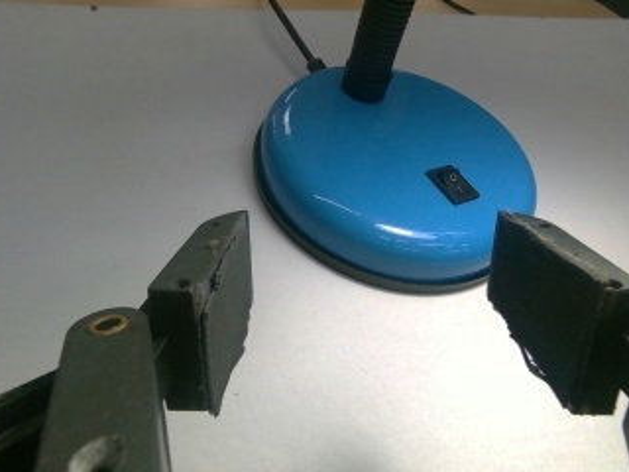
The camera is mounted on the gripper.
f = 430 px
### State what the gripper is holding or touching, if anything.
The gripper isn't holding anything; its jaws are open and empty.

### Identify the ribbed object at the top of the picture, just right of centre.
It is a black flexible gooseneck.

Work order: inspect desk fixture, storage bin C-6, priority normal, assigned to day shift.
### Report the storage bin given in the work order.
The storage bin is C-6.

### So is the black rocker switch at (x=453, y=183) further from the camera than 100mm, would you say?
Yes

### distance camera pixel (x=535, y=321)
Measure in millimetres. No need to be exact.
82

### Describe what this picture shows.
A dark two-jawed gripper is open in front of a blue, round lamp-like base with a black flexible neck, standing on a pale surface.

### Length of the straight line joining pixel (x=535, y=321) and the black rocker switch at (x=453, y=183), in millimetres? No need to be exact.
112

### How far back from the lens is pixel (x=539, y=290), in millimetres? No need to be exact.
81

